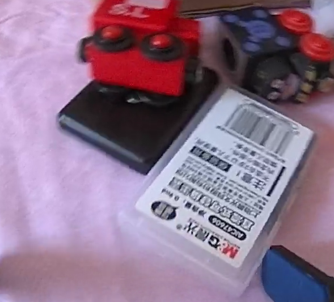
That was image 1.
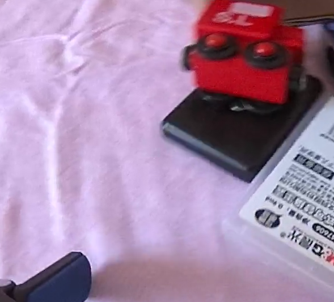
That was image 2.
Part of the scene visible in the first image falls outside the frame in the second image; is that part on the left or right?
right
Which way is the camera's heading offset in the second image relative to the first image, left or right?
left
